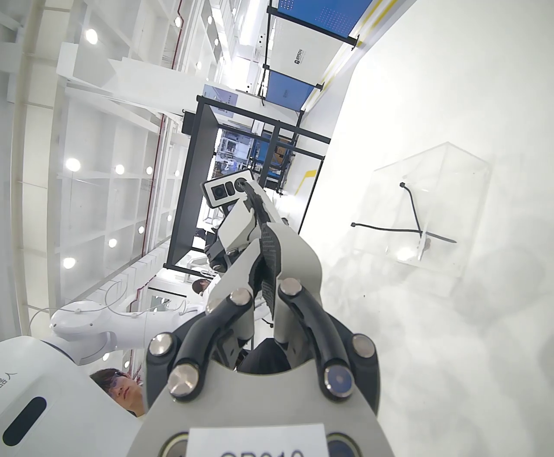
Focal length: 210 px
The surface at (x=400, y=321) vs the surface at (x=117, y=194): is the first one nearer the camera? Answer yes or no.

yes

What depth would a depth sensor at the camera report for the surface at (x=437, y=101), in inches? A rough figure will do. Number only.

9

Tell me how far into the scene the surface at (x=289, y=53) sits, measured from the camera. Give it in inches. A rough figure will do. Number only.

86

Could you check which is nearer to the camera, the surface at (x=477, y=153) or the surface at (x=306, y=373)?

surface at (x=306, y=373)

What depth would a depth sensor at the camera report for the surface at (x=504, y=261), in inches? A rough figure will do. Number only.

5

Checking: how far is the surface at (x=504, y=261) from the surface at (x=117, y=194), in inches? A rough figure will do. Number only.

152

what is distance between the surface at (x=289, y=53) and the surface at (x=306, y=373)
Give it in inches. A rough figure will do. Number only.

111

